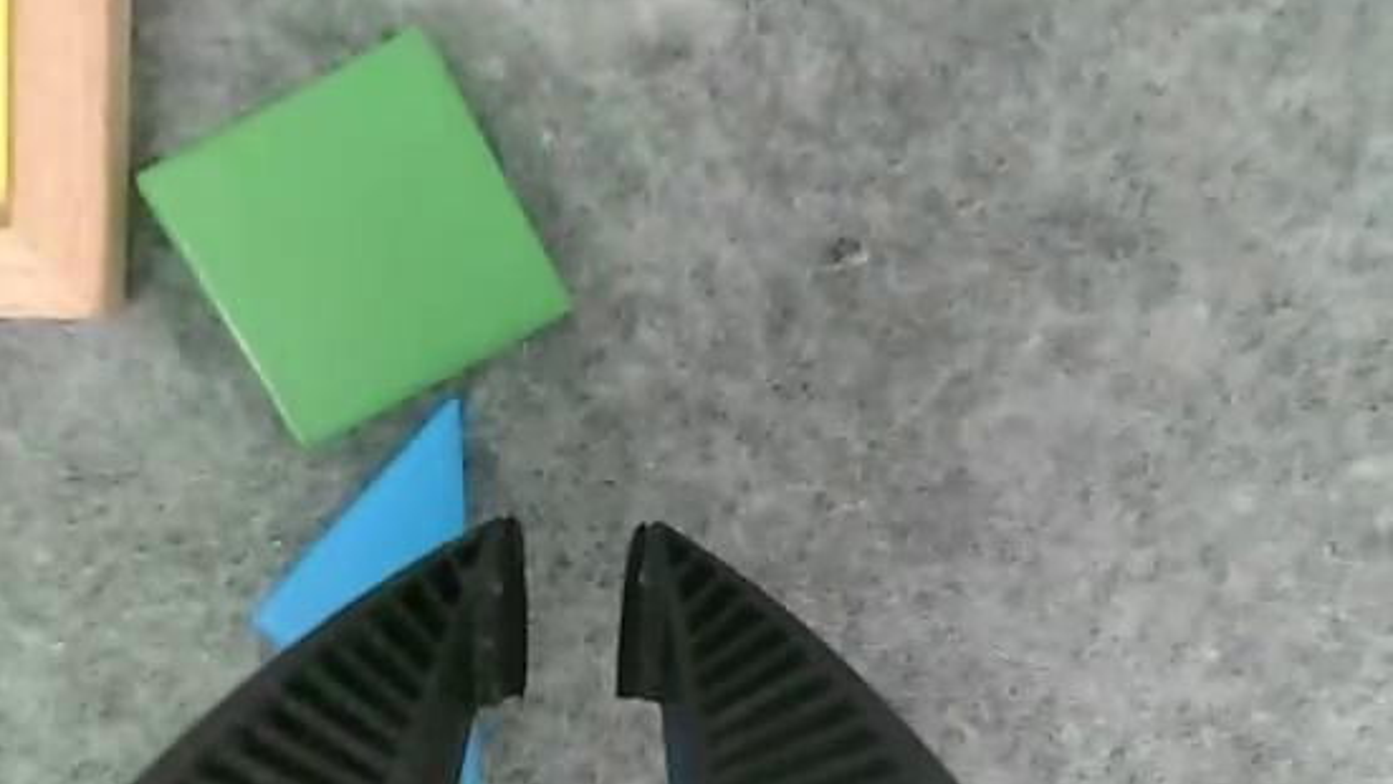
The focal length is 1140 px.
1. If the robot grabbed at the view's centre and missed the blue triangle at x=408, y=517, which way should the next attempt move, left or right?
left
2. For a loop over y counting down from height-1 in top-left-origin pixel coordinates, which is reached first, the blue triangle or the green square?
the blue triangle
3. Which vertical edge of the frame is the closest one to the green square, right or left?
left
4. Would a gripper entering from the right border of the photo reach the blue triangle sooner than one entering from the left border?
no
